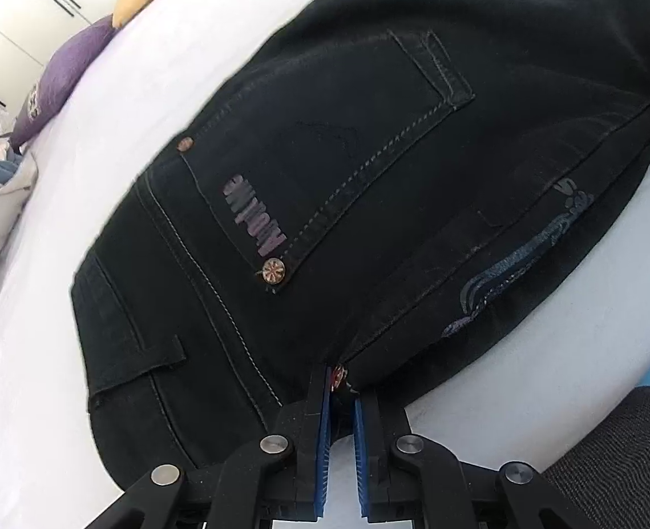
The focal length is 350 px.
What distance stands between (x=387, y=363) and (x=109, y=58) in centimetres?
105.5

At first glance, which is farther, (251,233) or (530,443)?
(251,233)

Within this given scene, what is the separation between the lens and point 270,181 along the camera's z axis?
0.576 feet

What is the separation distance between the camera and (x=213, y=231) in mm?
181

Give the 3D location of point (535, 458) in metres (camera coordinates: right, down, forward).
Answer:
(0.084, 0.077, 0.107)

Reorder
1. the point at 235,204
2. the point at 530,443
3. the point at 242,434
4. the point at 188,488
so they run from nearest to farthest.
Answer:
the point at 188,488
the point at 530,443
the point at 242,434
the point at 235,204

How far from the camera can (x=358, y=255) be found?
15.1 cm

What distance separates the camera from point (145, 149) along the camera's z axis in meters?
0.334

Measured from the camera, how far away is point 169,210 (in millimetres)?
201

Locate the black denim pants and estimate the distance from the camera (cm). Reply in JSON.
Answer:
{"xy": [465, 88], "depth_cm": 15.7}

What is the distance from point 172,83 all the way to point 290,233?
0.355 m

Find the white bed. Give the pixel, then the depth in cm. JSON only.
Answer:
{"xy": [64, 237], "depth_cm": 36.9}

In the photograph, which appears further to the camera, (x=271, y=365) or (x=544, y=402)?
(x=271, y=365)

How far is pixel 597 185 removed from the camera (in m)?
0.120

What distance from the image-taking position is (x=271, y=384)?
0.476 ft

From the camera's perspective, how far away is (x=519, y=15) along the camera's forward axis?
161 mm

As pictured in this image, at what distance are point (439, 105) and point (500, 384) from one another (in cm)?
13.4

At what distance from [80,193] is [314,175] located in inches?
15.96

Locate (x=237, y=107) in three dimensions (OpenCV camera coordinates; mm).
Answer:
(-57, -101, 207)
